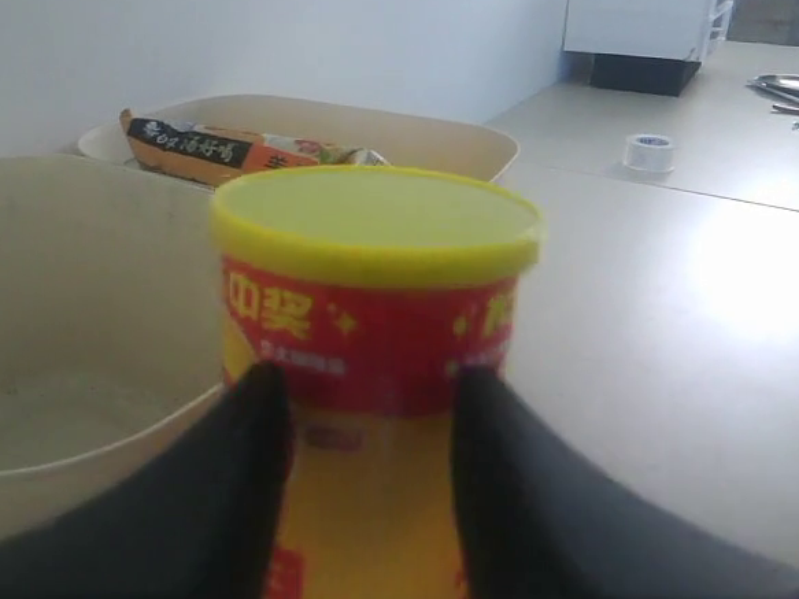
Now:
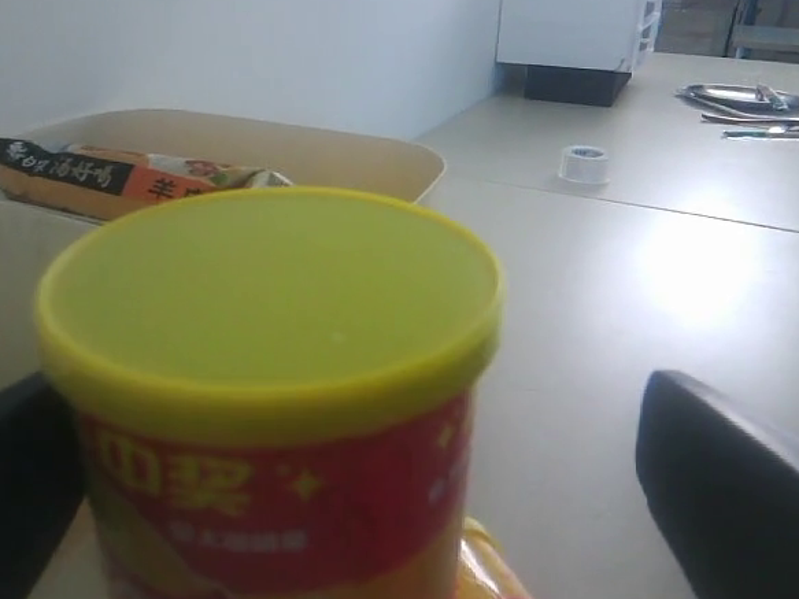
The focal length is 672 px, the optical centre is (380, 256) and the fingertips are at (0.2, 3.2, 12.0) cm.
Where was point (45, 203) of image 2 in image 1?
[176, 174]
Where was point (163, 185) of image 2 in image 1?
[277, 161]
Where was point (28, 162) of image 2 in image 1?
[161, 139]
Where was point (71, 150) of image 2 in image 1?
[197, 129]
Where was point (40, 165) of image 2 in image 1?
[171, 142]
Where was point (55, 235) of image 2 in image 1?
[186, 200]
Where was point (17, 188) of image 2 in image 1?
[152, 161]
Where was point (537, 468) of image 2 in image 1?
[595, 424]
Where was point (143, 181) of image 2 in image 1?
[260, 157]
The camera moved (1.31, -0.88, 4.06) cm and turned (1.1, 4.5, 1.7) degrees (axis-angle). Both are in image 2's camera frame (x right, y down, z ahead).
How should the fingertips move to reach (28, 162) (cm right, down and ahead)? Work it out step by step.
Same point in image 1: (161, 139)
Lens distortion: small
With the camera's turn undone = (161, 139) rotated by (-1.1, -4.5, -1.7) degrees = (98, 157)
Disparity in x = 98 - 28 = 70 px
Pixels from centre = 98 - 380 = -282 px
Depth = (focal length * move right - pixels from centre * move ahead) / disparity = (672 * 1.31 - (-282) * 4.06) / 70 = (880.32 - (-1144.92)) / 70 = 2025.24 / 70 = 28.9 cm
Right of the camera ≈ -14.9 cm
Down from the camera ≈ -4.0 cm
From the fingertips = (right, down, depth) - fingertips = (-14.9, -4.0, 28.9) - (0.2, 3.2, 12.0) = (-15.1, -7.2, 16.9) cm
Between the fingers? no
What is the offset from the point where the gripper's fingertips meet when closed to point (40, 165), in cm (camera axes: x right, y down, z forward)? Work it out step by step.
Same point in image 1: (171, 142)
Lens distortion: small
With the camera's turn undone = (171, 142) rotated by (-1.1, -4.5, -1.7) degrees = (109, 159)
Disparity in x = 109 - 40 = 69 px
Pixels from centre = 109 - 380 = -271 px
Depth = (focal length * move right - pixels from centre * move ahead) / disparity = (672 * 1.31 - (-271) * 4.06) / 69 = (880.32 - (-1100.26)) / 69 = 1980.58 / 69 = 28.7 cm
Right of the camera ≈ -14.3 cm
Down from the camera ≈ -3.8 cm
From the fingertips = (right, down, depth) - fingertips = (-14.3, -3.8, 28.7) - (0.2, 3.2, 12.0) = (-14.5, -7.0, 16.7) cm
Between the fingers? no
